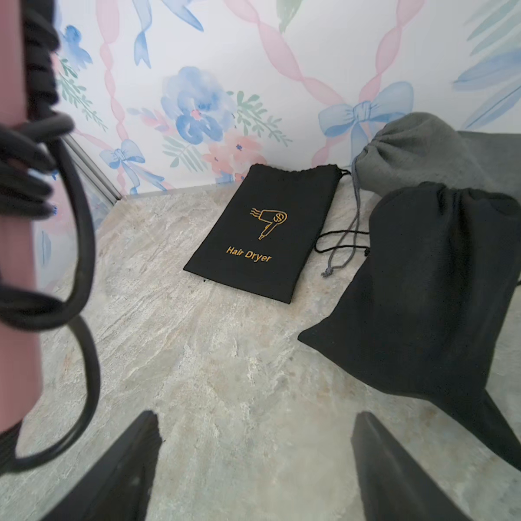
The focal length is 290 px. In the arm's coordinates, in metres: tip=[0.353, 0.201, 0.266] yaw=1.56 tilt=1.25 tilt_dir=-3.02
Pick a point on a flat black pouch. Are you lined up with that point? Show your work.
Flat black pouch: pixel (263, 275)
Going straight down, the gripper lands at: (362, 512)
Offset right in the image ~ -0.089 m
Offset up in the image ~ 0.282 m
Image right, in the arm's axes = (cos(yaw), sin(yaw)) = (cos(1.56), sin(1.56)) = (0.011, 1.000)
Image up, in the arm's axes = (-sin(yaw), cos(yaw)) = (-1.000, 0.011)
Move = offset right * image right + offset up * image up = -0.089 * (0.011, 1.000) + 0.282 * (-1.000, 0.011) = (-0.283, -0.086) m
New position = tip + move = (0.353, 0.201) + (-0.283, -0.086) = (0.070, 0.115) m
Distance to move = sqrt((-0.283)**2 + (-0.086)**2) = 0.296 m
Lined up (within 0.02 m)? 0.296 >= 0.02, so no
